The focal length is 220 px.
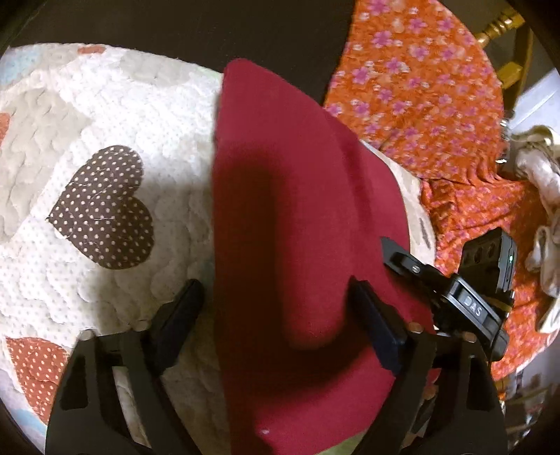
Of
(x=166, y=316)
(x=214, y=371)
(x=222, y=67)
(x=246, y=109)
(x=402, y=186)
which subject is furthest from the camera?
(x=402, y=186)

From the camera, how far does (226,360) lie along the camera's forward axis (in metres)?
0.10

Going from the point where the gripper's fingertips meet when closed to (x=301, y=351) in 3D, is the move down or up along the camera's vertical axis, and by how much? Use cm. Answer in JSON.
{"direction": "down", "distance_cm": 2.8}

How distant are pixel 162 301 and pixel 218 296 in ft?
0.11

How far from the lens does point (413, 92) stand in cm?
26.6

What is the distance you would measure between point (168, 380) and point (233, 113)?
167 millimetres

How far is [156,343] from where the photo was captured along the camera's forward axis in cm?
6.3

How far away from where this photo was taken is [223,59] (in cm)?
20.4

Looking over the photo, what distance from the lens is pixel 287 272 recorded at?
0.339 ft

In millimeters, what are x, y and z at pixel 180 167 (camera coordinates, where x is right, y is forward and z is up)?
(-65, 131, 42)

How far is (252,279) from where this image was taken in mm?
105

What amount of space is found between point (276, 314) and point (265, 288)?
0.01 m

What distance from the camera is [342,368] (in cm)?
10.1

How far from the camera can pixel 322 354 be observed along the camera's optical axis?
100 mm

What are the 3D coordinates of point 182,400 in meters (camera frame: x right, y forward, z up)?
(-0.051, 0.081, -0.093)

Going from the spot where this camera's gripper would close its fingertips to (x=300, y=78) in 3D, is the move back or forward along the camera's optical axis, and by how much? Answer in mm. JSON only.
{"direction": "forward", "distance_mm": 121}

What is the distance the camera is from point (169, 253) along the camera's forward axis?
113 mm

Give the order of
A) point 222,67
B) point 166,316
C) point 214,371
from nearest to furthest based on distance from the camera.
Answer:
1. point 166,316
2. point 214,371
3. point 222,67

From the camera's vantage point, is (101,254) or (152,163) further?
(152,163)

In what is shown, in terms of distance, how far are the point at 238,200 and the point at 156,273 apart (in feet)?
0.20

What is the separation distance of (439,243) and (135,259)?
64.9cm

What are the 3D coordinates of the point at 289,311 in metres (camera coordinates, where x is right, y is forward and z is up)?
(0.006, 0.099, -0.040)

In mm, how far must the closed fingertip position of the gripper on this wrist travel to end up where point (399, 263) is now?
94

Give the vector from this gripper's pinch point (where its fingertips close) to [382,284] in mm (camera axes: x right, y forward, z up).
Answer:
(74, 5, -3)

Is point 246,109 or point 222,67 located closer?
point 246,109

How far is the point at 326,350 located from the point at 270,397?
1.55 inches

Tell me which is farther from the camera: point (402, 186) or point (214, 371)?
point (402, 186)
